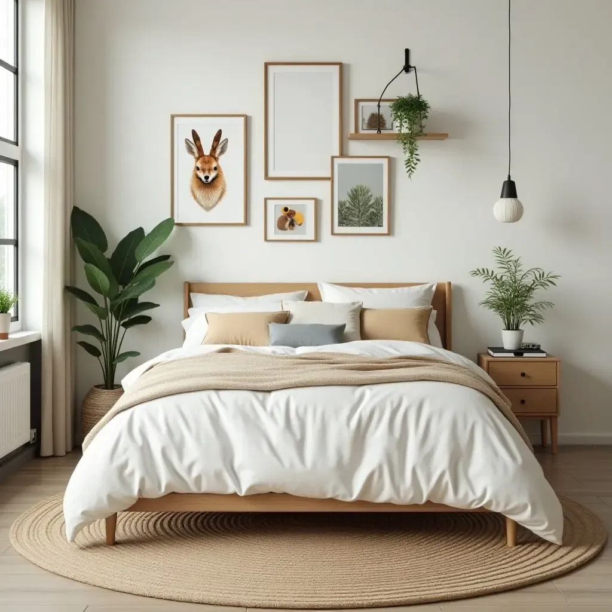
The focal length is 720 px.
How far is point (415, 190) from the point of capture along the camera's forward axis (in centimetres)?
507

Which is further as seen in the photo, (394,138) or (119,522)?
(394,138)

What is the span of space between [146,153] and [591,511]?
142 inches

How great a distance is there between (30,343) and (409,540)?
2796 millimetres

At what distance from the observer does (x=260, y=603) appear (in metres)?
2.53

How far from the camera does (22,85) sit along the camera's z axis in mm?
4656

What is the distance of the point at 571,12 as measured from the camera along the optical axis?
16.4 ft

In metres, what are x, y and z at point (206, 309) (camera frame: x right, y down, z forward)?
(-0.66, 0.02, 4.79)

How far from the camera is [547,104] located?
16.5 feet

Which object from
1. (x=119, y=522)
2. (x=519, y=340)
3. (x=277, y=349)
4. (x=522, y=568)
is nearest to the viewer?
(x=522, y=568)

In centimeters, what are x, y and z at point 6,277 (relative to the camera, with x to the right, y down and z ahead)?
(-191, -18, 458)

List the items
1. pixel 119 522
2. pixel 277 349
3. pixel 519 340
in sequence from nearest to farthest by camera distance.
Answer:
pixel 119 522 < pixel 277 349 < pixel 519 340

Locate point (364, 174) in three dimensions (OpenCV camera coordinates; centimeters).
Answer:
(41, -92, 506)

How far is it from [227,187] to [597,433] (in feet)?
10.3

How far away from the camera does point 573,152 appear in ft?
16.5

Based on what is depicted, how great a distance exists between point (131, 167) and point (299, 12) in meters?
1.58

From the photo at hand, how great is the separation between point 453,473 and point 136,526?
1436 millimetres

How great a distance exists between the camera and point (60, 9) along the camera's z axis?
4.73m

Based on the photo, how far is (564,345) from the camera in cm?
508

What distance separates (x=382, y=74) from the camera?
5.03 m

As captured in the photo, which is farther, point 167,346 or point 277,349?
point 167,346

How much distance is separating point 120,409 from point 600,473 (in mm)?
2856

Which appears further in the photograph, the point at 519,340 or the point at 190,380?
the point at 519,340
